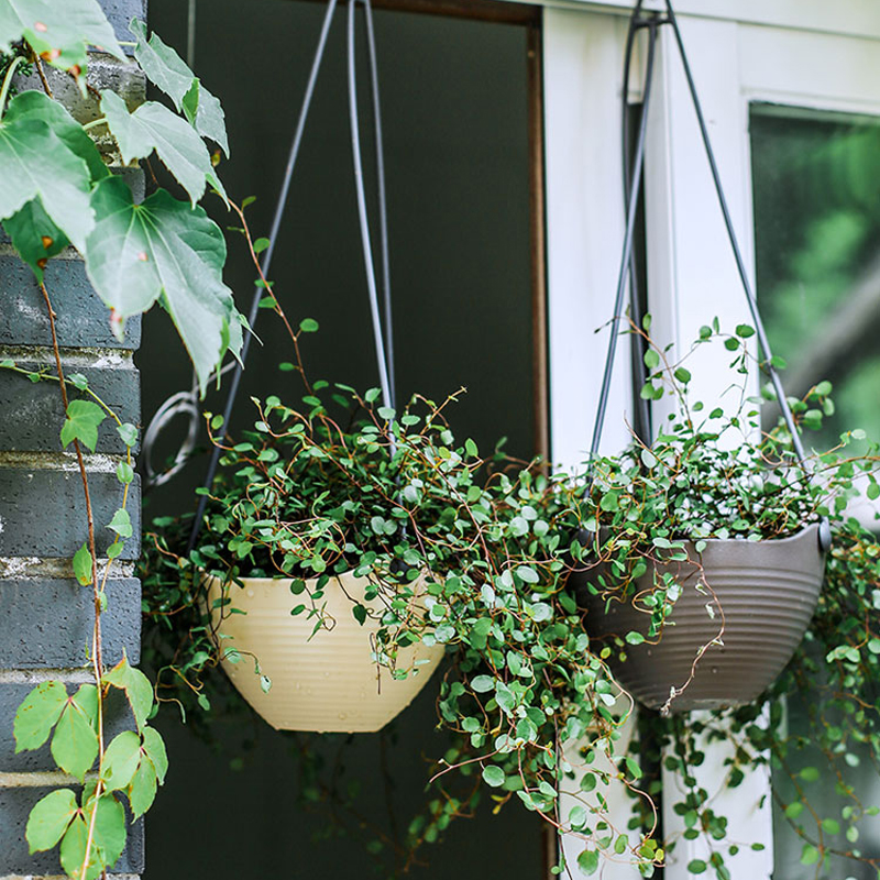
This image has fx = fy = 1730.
the hanging cord @ (626, 241) long side	1.5 ft.
the hanging cord @ (626, 241) distance from viewpoint	5.4 ft.
the cream ceramic hanging pot @ (316, 660)_width	0.6 ft.
width of the brown ceramic hanging pot @ (700, 613)	0.6 ft.
the hanging planter @ (704, 545) span across	0.7 ft.
